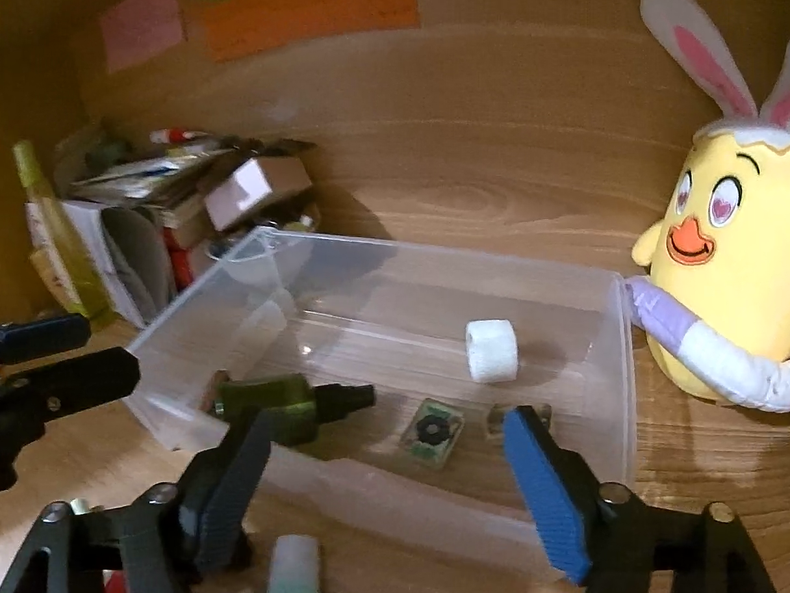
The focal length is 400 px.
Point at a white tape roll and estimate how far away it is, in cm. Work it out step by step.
Position in the image: (491, 345)
Opposite edges: (490, 320), (493, 381)
Apparent span = sqrt((493 - 490)^2 + (381 - 320)^2) = 61 px
Actual span: about 3.7 cm
Depth = focal length * actual span / apparent span = 400 * 3.7 / 61 = 24.3 cm
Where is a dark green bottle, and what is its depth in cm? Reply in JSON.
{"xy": [303, 407], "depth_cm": 20.4}
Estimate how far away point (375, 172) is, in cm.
34.4
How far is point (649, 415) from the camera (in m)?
0.210
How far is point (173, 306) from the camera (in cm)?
22.7
